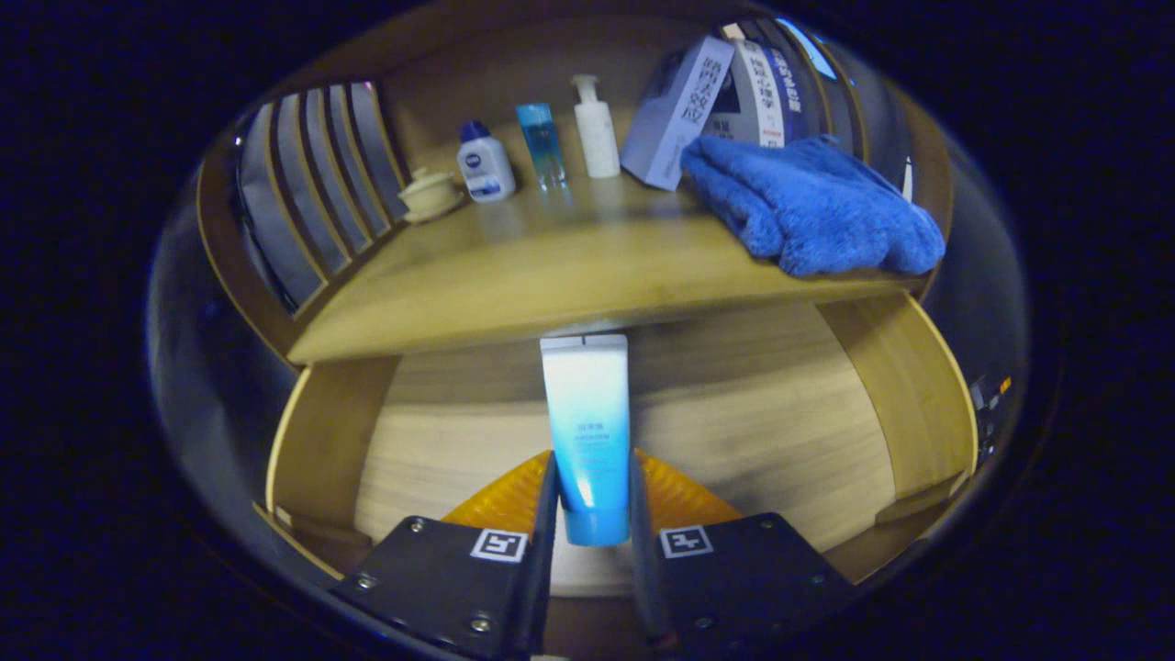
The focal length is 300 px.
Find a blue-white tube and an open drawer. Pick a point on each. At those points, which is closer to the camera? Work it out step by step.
Blue-white tube: pixel (588, 431), depth ≈ 13.7 cm
Open drawer: pixel (733, 431), depth ≈ 21.4 cm
Depths: 13.7 < 21.4
Closer: blue-white tube
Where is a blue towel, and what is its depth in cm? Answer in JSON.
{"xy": [811, 207], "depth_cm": 11.0}
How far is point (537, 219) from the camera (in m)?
0.25
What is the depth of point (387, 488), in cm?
20.0
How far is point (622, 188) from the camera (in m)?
0.30
